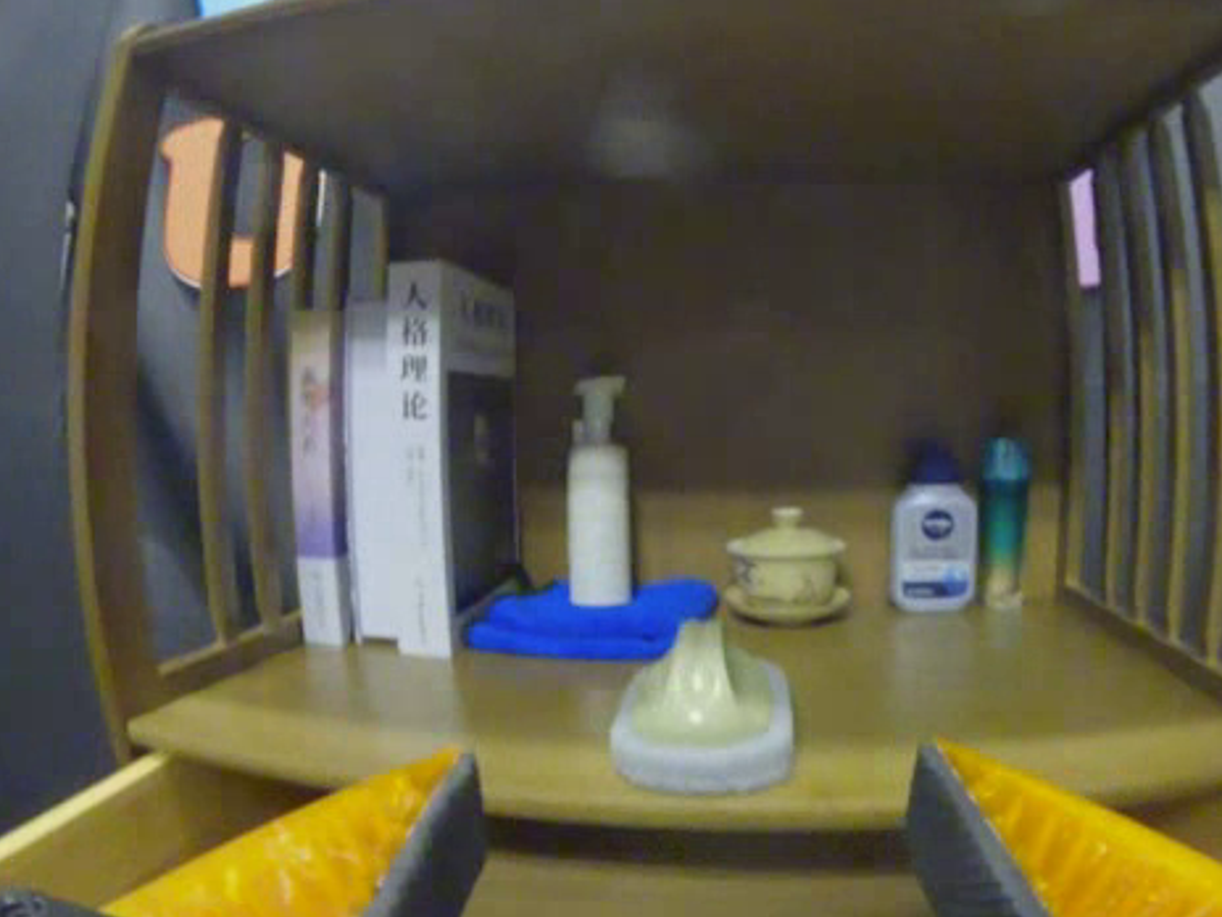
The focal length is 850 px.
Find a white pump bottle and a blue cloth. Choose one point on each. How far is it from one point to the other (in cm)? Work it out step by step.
White pump bottle: at (599, 488), depth ~ 58.7 cm
Blue cloth: at (588, 620), depth ~ 49.7 cm
Difference across the image ~ 8.5 cm
Depth difference = 58.7 - 49.7 = 9.0 cm
Straight-line distance = sqrt(difference across the image**2 + depth difference**2) = sqrt(8.5**2 + 9.0**2) = 12.4 cm
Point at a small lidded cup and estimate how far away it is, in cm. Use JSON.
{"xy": [791, 567], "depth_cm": 54.0}
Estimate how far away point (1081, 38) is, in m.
0.338
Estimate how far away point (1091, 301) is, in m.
0.553
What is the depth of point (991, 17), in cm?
32.9
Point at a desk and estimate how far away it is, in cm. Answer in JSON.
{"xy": [1054, 707], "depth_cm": 36.3}
